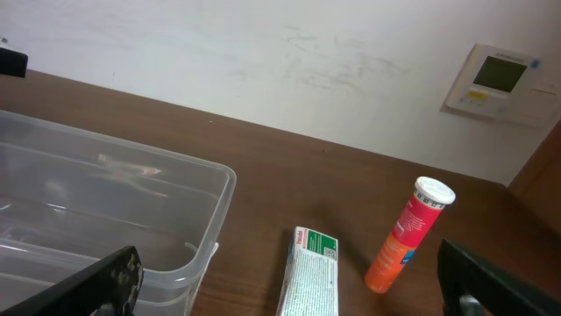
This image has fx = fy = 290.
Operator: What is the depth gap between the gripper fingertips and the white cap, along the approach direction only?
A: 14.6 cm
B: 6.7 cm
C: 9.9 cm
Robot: A: 14.6 cm
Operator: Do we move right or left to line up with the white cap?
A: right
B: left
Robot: A: right
